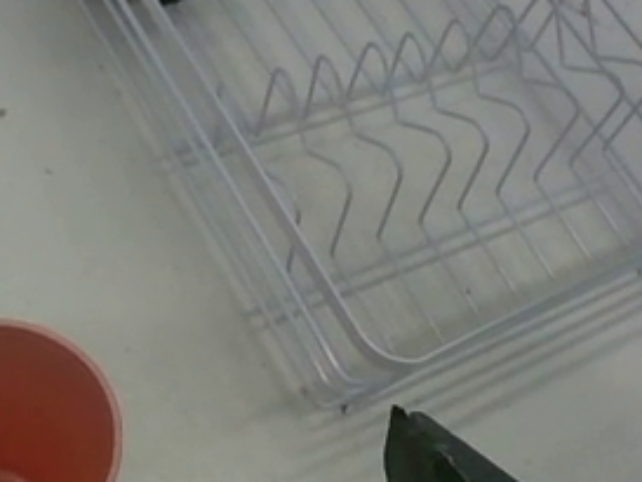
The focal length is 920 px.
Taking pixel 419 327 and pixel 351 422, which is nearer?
pixel 351 422

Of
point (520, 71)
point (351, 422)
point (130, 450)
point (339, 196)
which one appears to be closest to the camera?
point (130, 450)

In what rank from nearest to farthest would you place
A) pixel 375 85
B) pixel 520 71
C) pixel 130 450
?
pixel 130 450, pixel 375 85, pixel 520 71

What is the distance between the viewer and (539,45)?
0.684 meters

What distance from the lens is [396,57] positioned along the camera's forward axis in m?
0.626

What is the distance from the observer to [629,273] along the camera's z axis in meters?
0.596

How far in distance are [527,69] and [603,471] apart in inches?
11.48

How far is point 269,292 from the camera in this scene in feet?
1.658

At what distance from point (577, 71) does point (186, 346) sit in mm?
370

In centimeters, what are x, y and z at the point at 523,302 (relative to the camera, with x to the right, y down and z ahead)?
(11.9, 3.7, 55.7)

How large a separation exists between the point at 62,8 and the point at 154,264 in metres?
0.187

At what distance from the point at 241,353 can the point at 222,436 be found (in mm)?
48

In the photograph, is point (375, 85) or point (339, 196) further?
point (375, 85)

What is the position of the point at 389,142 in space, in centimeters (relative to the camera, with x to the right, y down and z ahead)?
(4.1, -6.1, 59.2)

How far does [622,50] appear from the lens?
0.710 metres

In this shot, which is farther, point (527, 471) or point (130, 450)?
point (527, 471)

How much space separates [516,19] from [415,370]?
310 mm

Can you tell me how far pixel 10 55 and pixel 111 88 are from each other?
0.204 ft

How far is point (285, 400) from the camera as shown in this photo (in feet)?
1.553

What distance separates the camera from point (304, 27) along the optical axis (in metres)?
0.624

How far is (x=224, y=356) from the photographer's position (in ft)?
1.561

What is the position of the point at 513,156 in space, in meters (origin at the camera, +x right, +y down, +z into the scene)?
(0.123, -0.053, 0.616)

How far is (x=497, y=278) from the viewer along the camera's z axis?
1.839 feet
